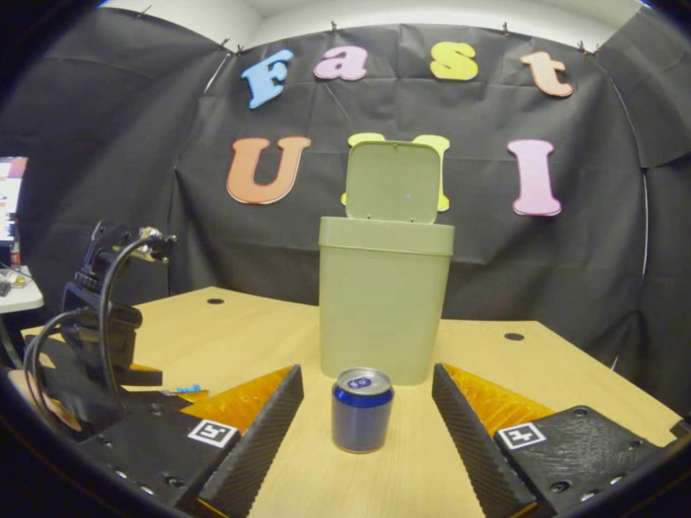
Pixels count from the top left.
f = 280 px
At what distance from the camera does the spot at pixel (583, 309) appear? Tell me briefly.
Somewhere near 24.6 in.
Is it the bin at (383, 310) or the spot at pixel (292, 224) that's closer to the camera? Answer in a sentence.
It looks like the bin at (383, 310) is nearer.
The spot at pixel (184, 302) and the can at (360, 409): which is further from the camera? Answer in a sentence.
The spot at pixel (184, 302) is further away.
